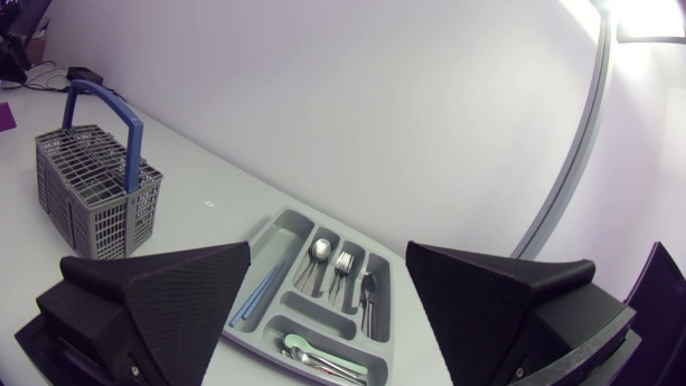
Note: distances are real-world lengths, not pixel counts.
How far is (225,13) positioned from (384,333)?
0.966 m

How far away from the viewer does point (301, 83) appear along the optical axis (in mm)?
688

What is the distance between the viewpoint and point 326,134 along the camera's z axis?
732 millimetres

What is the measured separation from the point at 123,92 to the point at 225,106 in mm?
561

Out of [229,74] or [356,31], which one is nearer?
[356,31]

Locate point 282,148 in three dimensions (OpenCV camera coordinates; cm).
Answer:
(-18.3, -13.6, 75.1)

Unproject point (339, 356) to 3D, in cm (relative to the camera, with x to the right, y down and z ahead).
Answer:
(-0.2, 24.1, 32.0)

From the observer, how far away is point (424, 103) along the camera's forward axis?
686 mm

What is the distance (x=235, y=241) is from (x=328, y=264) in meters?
0.191

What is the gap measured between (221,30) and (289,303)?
2.670 ft

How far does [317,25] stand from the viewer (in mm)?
629

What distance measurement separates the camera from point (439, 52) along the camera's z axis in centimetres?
63.3

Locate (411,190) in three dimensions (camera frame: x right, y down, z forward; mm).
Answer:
(210, -6, 767)

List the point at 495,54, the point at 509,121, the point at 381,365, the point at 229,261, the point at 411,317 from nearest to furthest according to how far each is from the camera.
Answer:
the point at 229,261 → the point at 381,365 → the point at 411,317 → the point at 495,54 → the point at 509,121

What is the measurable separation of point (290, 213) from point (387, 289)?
0.271 metres

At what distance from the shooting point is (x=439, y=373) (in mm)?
372

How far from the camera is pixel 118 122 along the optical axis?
1.816 feet

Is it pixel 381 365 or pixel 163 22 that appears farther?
pixel 163 22

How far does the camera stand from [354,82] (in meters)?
0.680

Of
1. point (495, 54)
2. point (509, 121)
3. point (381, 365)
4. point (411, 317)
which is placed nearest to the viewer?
point (381, 365)

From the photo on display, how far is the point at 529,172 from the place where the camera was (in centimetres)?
72.0

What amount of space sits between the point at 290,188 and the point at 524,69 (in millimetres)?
887

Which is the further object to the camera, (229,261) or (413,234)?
(413,234)
